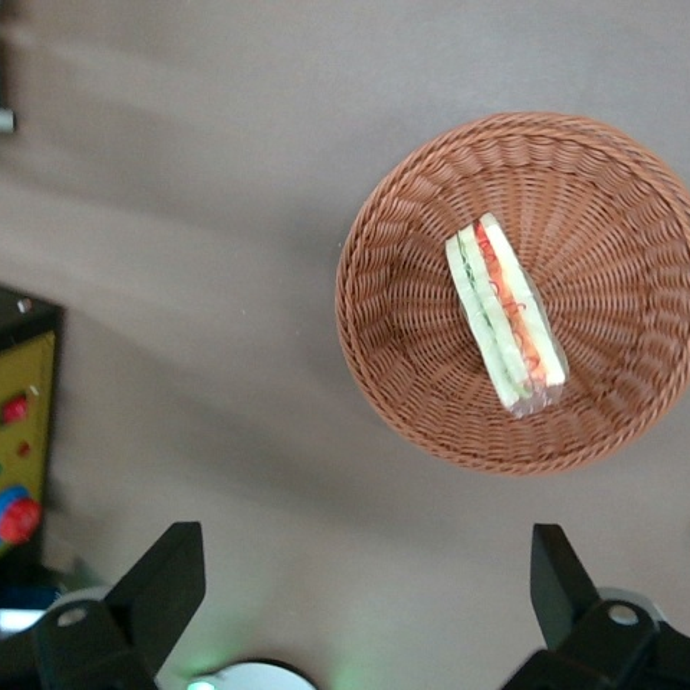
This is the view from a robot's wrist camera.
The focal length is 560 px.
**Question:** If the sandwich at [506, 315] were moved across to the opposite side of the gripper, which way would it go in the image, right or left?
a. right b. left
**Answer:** b.

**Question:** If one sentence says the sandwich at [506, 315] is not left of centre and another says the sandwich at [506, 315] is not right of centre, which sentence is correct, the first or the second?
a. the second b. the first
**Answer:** b.

